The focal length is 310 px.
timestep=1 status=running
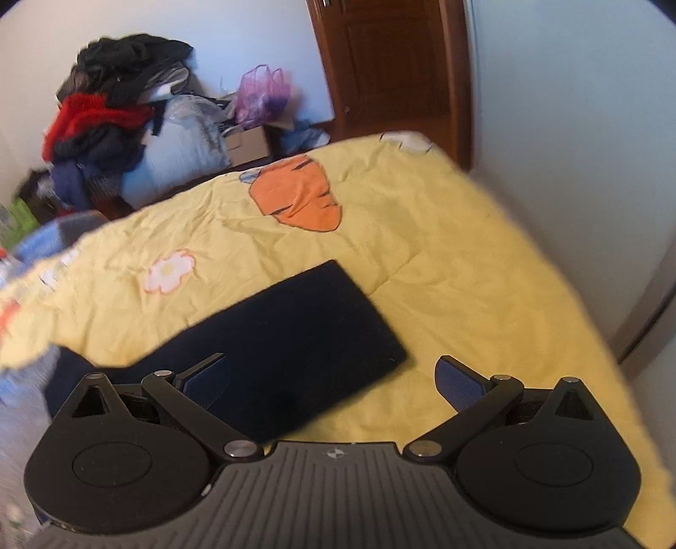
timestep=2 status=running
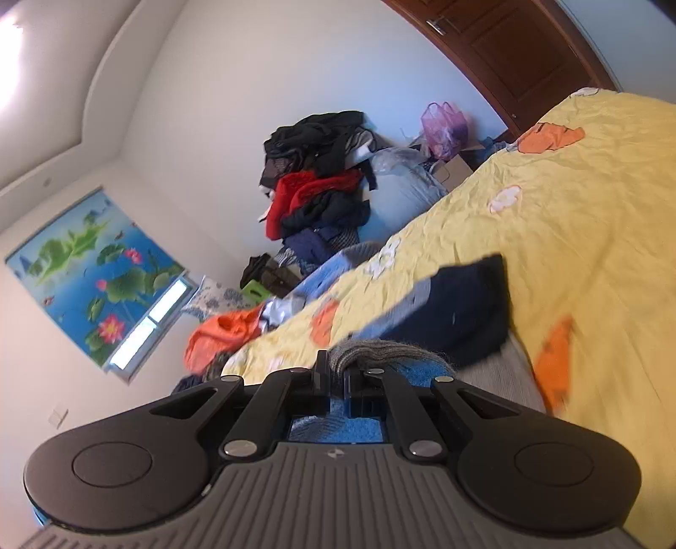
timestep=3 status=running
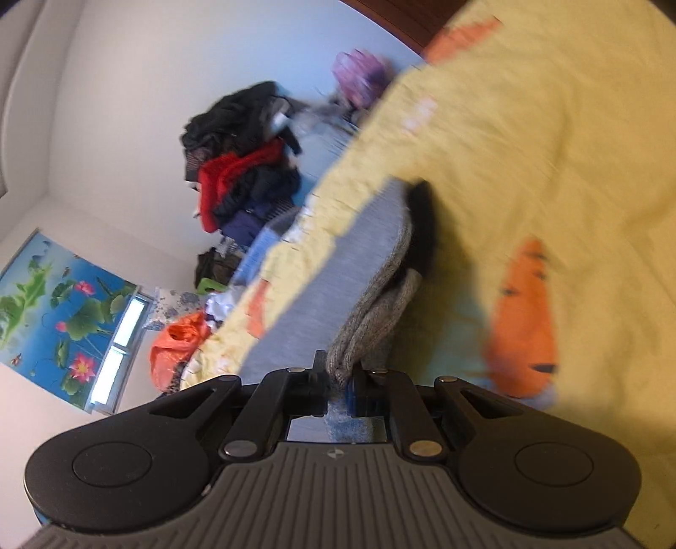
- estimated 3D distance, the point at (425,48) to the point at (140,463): 2.30 m
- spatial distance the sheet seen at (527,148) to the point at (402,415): 0.21 m
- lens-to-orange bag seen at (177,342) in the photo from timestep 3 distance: 1.01 m
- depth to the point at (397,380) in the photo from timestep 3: 0.09 m
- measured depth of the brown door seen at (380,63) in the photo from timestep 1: 1.59 m
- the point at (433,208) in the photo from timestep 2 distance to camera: 0.62 m
